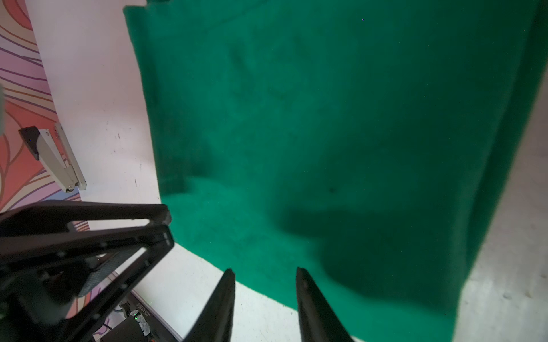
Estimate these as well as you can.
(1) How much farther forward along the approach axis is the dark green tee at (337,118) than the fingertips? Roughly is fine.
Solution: About 0.03 m along the axis.
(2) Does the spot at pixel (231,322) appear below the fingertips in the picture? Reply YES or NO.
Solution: YES.
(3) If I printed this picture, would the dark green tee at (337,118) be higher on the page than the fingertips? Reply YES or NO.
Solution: YES.
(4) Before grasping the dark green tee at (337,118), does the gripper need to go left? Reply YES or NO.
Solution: NO
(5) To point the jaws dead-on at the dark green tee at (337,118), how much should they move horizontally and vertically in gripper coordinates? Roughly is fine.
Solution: You'd move 0.03 m to the right and 0.07 m up.
